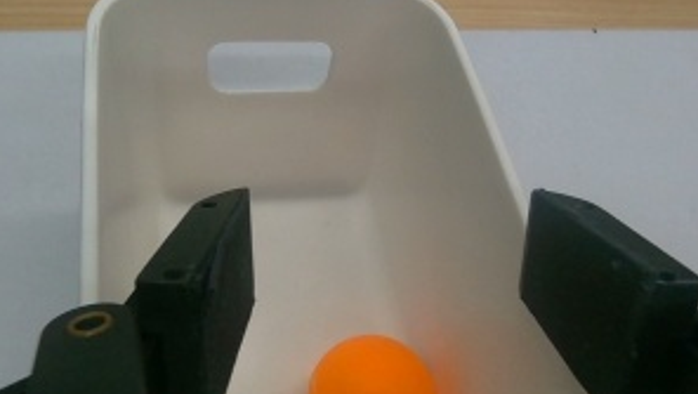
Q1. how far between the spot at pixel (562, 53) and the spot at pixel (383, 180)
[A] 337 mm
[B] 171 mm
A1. B

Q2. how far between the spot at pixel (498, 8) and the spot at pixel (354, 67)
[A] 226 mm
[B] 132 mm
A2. A

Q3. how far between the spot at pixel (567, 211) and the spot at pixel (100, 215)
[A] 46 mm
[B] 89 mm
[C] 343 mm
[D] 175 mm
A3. B

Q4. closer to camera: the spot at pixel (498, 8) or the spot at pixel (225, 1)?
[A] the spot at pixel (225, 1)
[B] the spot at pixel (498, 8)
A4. A

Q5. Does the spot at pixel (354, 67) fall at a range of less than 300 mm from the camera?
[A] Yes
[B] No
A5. A

